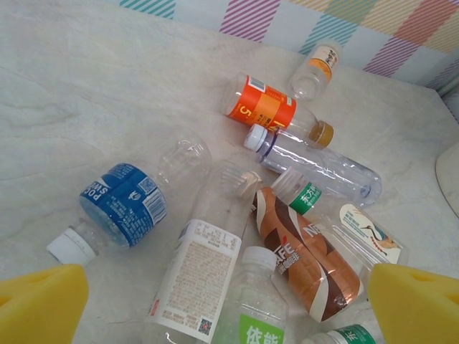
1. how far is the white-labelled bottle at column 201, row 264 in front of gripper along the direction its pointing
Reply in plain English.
About 9.0 cm.
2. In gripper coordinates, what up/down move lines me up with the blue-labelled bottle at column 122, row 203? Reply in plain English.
In the gripper's own frame, the vertical correction needed to align with the blue-labelled bottle at column 122, row 203 is 4.5 cm down.
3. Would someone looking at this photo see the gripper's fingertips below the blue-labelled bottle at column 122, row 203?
Yes.
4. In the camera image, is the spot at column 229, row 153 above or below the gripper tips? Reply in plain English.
The spot at column 229, row 153 appears above the gripper tips in the camera image.
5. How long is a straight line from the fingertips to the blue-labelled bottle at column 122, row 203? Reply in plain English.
The gap is 15.0 cm.
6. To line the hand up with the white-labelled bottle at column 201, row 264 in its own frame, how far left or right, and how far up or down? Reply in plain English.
The gripper should go 1.9 cm left and 8.1 cm down.
